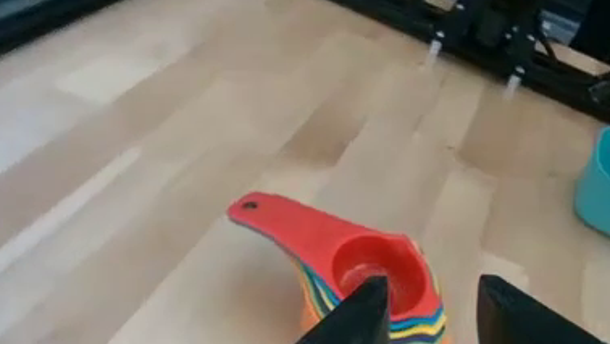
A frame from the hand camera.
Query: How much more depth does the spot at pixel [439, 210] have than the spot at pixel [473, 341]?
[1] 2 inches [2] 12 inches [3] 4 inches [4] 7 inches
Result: [3]
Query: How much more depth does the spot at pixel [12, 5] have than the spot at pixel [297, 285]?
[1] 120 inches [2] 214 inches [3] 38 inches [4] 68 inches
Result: [4]
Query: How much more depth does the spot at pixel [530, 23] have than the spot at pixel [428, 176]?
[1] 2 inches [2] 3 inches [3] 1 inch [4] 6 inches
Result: [4]
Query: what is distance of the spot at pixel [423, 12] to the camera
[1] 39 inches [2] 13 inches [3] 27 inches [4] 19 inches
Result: [3]
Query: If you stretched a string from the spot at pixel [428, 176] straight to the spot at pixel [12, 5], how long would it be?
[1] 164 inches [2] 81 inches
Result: [2]
